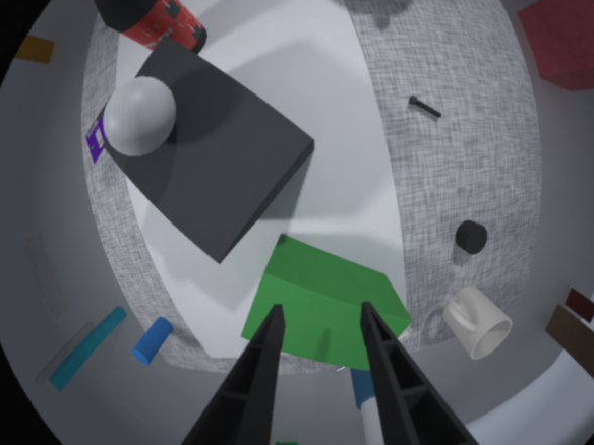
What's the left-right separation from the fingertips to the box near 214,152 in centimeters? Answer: 5.4 to the left
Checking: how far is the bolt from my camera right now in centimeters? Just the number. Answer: 17.5
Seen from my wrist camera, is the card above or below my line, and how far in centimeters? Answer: 13.0 up
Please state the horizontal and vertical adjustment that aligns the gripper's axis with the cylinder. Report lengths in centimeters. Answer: 22.5 to the left, 14.4 down
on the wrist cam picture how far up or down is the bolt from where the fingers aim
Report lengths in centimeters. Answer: 12.4 up
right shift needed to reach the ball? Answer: No
